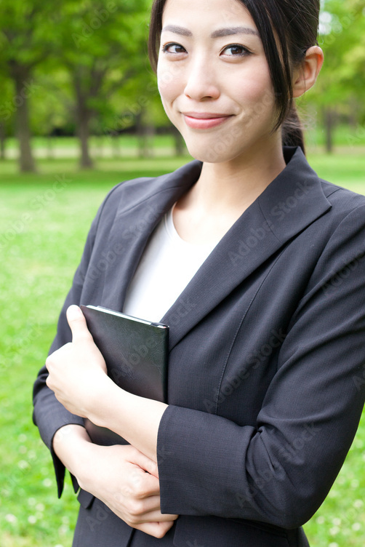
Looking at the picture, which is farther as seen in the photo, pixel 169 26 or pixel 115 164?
pixel 115 164

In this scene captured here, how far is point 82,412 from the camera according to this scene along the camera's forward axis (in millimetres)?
1503

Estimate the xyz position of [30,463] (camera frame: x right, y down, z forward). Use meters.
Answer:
(-1.13, 1.41, 4.65)

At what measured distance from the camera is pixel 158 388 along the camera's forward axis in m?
1.44

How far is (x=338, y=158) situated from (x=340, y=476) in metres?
32.9

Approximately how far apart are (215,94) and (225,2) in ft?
0.64

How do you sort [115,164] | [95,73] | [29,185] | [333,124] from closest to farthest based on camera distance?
[29,185], [95,73], [115,164], [333,124]

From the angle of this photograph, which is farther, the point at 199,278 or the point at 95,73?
the point at 95,73

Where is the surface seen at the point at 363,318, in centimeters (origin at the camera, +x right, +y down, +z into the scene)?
(38, 9, 130)

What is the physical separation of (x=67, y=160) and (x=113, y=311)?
127 feet

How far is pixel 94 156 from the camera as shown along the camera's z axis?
46761 millimetres

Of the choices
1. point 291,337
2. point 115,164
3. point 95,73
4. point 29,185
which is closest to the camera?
point 291,337

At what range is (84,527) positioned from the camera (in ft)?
5.37

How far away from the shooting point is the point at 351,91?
29.6 m

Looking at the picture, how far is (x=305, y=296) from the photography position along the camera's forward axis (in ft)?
4.39

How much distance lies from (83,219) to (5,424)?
921 centimetres

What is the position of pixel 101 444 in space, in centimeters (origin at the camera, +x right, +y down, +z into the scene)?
(-21, 44, 160)

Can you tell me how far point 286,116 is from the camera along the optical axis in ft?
4.88

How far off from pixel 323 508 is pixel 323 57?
331cm

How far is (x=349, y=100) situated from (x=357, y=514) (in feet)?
160

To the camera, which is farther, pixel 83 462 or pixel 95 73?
pixel 95 73

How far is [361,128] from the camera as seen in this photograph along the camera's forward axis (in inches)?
612

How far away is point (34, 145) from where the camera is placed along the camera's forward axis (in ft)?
211
